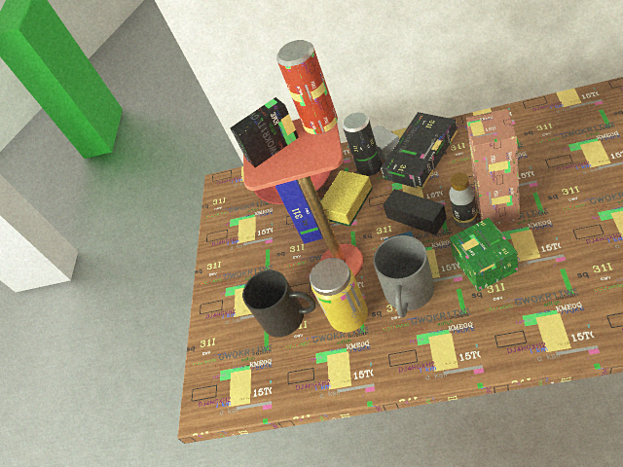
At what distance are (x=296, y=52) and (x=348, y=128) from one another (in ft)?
1.169

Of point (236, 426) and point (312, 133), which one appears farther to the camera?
point (236, 426)

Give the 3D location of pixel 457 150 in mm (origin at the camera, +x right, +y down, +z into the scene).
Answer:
(295, -169, 1225)

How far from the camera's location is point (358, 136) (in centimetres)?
116.1

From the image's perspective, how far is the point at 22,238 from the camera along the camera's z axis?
2.100m

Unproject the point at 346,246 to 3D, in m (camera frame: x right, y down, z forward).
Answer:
(0.065, 0.025, 1.148)

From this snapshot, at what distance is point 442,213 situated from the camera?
1.105 meters

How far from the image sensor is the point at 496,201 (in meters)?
1.041

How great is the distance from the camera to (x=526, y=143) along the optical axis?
1184 mm

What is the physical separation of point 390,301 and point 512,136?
335 millimetres

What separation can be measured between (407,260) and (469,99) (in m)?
0.708

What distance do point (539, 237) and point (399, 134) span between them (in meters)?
0.395

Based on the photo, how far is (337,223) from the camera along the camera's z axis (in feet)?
3.929

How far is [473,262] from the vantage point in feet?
3.236

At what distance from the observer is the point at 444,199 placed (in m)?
1.157

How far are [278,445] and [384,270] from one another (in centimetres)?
83.2

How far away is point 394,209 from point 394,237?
12.6 cm

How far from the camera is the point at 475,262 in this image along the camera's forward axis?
985 mm

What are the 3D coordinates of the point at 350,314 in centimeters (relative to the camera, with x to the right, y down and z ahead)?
(6.5, 13.3, 99.9)

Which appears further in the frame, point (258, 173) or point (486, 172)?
point (486, 172)
